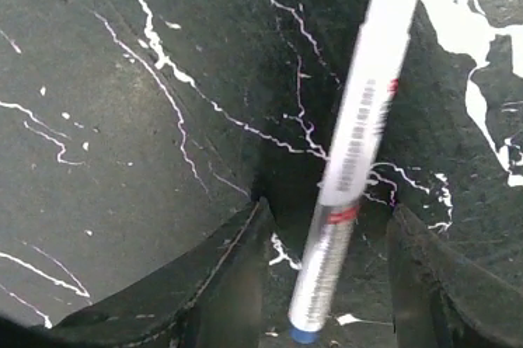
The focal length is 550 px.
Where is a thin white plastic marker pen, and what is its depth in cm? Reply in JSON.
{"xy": [384, 35], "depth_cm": 11.7}
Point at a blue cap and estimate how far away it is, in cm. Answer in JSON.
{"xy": [303, 337], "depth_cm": 17.7}
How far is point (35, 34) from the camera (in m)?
0.12
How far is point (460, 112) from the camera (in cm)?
13.3
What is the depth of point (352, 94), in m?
0.12
